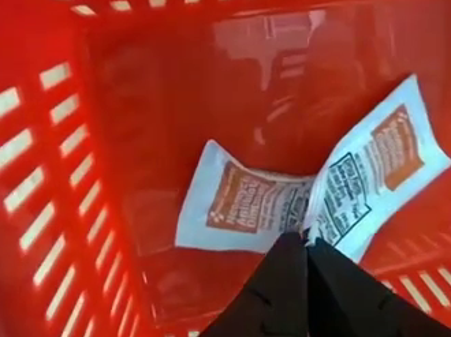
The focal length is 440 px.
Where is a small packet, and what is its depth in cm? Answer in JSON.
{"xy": [248, 205], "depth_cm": 12.5}
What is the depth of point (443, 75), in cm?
12.7
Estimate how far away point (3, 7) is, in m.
0.063
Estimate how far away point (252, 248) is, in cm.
13.0
